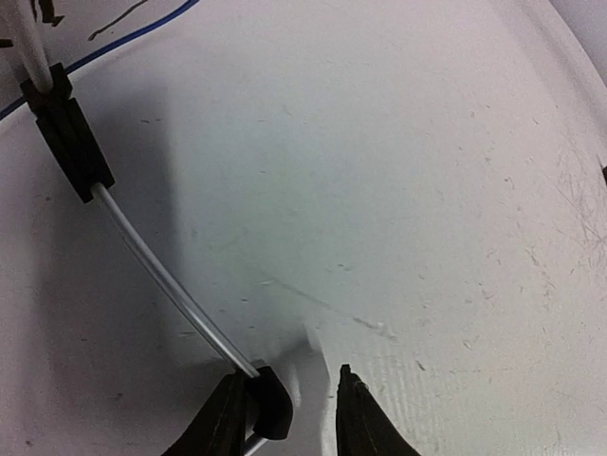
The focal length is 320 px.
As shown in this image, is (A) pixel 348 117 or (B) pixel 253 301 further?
(A) pixel 348 117

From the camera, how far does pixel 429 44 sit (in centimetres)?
17.8

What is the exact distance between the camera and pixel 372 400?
0.074m

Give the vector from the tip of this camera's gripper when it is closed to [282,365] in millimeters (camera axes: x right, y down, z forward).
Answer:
(-5, -3, 9)

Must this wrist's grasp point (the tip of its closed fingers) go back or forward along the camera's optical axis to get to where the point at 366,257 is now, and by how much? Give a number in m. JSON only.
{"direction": "forward", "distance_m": 0.029}

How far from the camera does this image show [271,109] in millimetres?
129

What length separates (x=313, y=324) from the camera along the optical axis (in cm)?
11.0

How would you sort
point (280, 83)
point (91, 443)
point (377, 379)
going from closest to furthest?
point (91, 443)
point (377, 379)
point (280, 83)

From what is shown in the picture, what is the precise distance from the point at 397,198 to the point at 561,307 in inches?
5.52

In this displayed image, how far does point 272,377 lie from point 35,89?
11.9cm

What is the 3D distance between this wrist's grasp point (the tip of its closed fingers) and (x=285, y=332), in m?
0.019

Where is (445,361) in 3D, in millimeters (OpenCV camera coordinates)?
(64, 59, 119)

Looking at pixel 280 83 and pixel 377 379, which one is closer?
pixel 377 379

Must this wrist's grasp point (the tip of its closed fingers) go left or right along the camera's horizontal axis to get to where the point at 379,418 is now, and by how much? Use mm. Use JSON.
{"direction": "right", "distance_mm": 20}

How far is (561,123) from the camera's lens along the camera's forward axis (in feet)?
0.707

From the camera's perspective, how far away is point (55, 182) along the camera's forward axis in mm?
96

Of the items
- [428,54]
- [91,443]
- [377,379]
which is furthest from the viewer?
[428,54]

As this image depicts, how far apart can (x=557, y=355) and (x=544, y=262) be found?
0.195 feet

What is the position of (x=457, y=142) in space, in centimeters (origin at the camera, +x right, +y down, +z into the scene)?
(8.8, -4.3, 15.6)

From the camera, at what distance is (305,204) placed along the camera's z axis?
12.1 centimetres

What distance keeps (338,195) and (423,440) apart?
110 mm

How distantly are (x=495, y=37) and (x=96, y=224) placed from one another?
1.061 feet

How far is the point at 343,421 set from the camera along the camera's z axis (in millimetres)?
87

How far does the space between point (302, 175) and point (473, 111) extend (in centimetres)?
12.7

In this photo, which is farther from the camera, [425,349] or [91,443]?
[425,349]

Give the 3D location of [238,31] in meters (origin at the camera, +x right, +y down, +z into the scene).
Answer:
(-0.028, -0.093, 0.137)

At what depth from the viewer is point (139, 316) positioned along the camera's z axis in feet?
0.309
